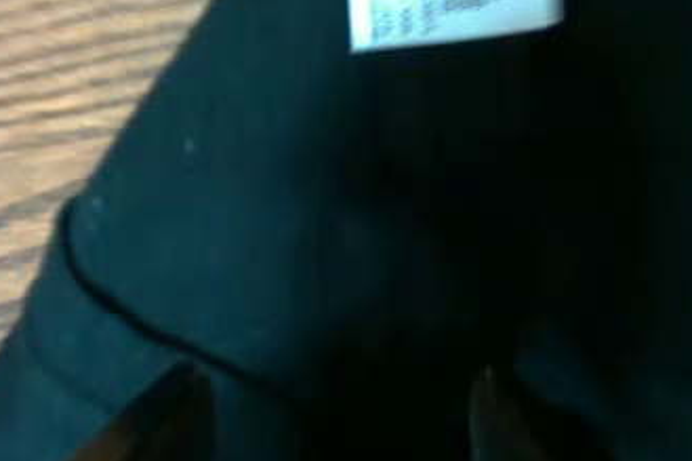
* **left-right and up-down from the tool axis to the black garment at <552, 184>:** Right: 0.04 m; up: 0.01 m.
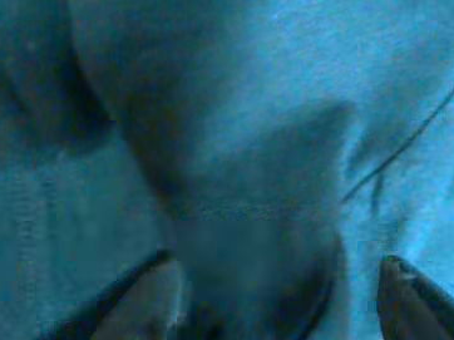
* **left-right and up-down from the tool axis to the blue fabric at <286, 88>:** Right: 0.00 m; up: 0.03 m.
